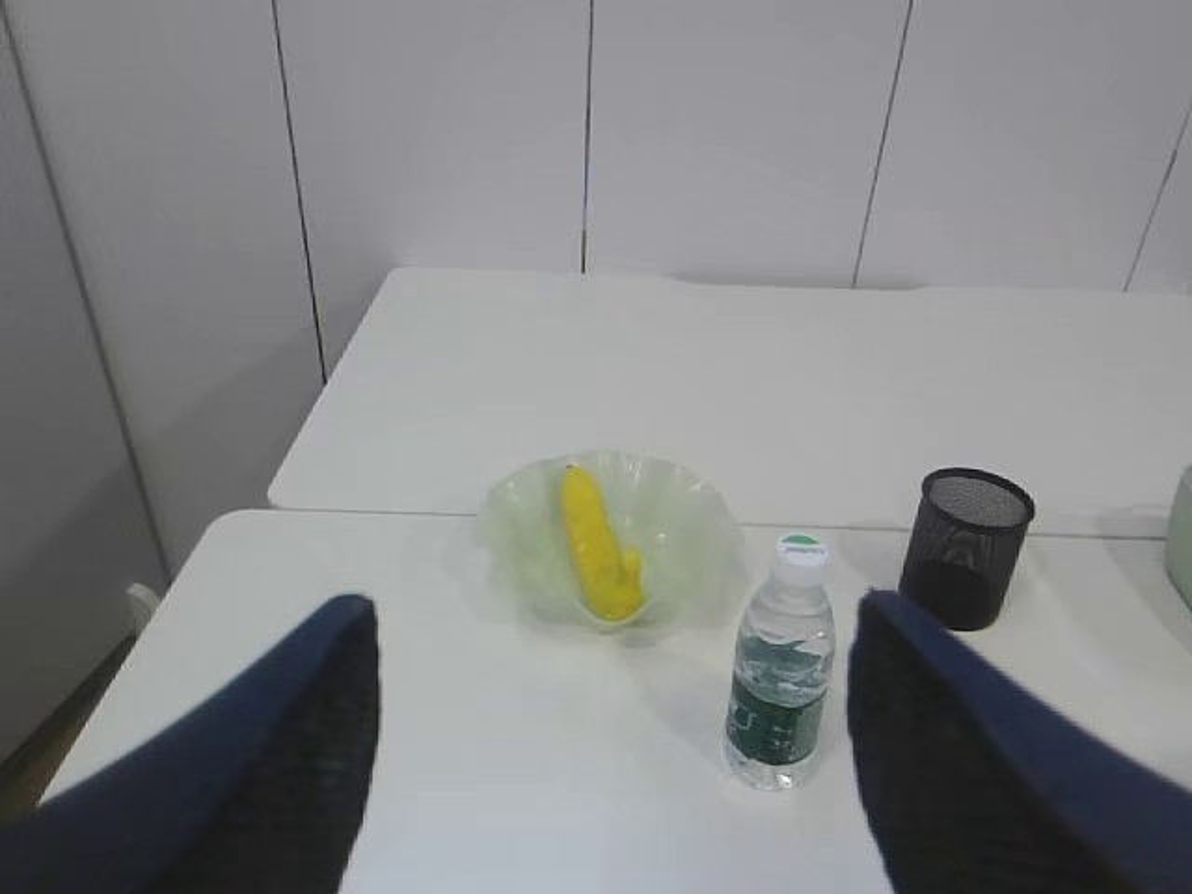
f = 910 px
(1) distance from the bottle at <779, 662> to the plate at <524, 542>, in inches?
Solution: 11 in
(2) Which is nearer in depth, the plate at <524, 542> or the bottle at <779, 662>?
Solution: The bottle
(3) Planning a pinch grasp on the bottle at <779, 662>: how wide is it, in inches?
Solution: 2 in
